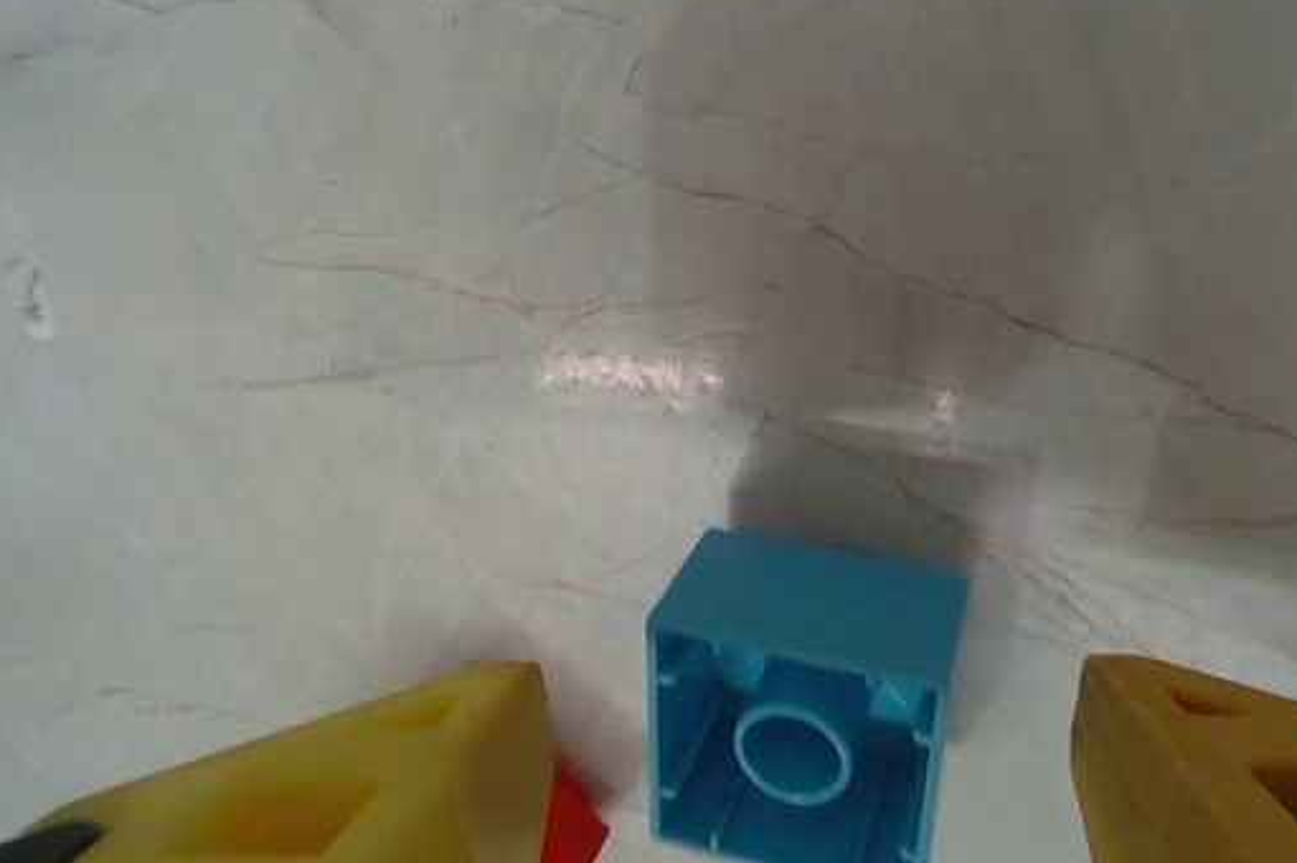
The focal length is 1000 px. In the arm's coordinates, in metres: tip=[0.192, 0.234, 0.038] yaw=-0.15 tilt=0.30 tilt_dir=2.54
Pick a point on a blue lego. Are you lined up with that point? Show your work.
Blue lego: at (800, 658)
Going straight down, the gripper lands at: (832, 653)
Error right in the image ≈ -0.002 m
Error up in the image ≈ 0.002 m
Image right, in the arm's axes = (cos(yaw), sin(yaw)) = (cos(-0.15), sin(-0.15)) = (0.989, -0.149)
Image up, in the arm's axes = (-sin(yaw), cos(yaw)) = (0.149, 0.989)
Move = error right × image right + error up × image up = -0.002 × (0.989, -0.149) + 0.002 × (0.149, 0.989) = (-0.002, 0.002) m
New position = tip + move = (0.192, 0.234) + (-0.002, 0.002) = (0.190, 0.236) m
Distance to move = √((-0.002)² + 0.002²) = 0.003 m
Lined up (within 0.02 m)? 0.003 < 0.02, so yes
